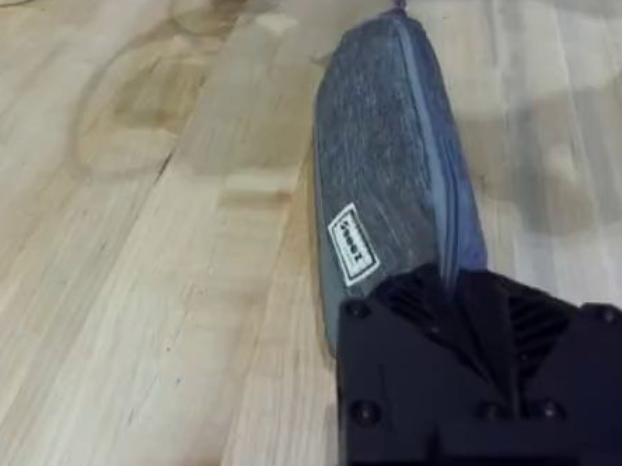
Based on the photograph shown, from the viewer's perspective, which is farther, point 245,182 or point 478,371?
point 245,182

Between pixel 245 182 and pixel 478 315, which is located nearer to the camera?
pixel 478 315

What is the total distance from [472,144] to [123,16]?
329 millimetres

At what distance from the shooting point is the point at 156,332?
26.8 cm

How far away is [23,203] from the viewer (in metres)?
0.325

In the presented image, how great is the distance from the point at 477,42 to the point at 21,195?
0.367 metres

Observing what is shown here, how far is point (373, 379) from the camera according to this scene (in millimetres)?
113

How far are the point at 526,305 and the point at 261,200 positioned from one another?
0.211 m

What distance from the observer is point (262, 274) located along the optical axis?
11.37 inches

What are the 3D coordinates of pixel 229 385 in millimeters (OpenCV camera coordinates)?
(-40, 74, 249)

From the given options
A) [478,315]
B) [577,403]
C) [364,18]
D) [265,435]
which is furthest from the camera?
[364,18]

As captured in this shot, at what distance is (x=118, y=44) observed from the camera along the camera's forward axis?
0.436m

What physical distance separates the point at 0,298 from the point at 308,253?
0.170m

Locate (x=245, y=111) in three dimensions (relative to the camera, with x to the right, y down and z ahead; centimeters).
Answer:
(-4.8, -9.0, 37.9)

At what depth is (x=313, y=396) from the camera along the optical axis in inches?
9.63

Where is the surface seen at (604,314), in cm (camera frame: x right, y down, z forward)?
(7.6, 2.1, 13.0)

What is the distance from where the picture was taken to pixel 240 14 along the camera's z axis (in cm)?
46.3

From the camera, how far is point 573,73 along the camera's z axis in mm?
403

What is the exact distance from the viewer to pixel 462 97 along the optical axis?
386 mm

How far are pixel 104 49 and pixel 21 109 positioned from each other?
0.089 meters

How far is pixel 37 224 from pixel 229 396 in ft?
0.547

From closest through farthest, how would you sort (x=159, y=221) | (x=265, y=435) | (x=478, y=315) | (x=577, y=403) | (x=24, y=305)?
(x=577, y=403)
(x=478, y=315)
(x=265, y=435)
(x=24, y=305)
(x=159, y=221)
